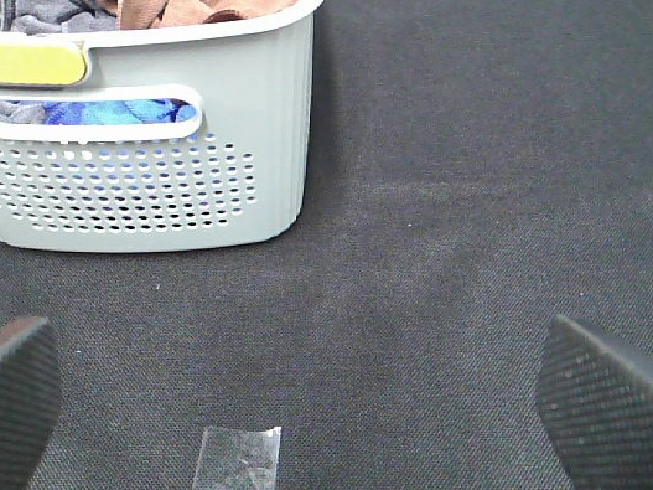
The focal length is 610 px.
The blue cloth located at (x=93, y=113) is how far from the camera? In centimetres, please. 39.2 centimetres
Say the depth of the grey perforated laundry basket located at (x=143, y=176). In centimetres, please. 36.2 centimetres
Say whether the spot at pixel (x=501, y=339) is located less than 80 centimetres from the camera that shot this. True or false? true
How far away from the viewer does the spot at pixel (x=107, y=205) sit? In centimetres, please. 38.2 centimetres
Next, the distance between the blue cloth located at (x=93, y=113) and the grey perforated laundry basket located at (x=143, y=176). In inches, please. 2.7 inches
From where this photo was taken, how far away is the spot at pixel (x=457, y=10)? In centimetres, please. 63.1 centimetres
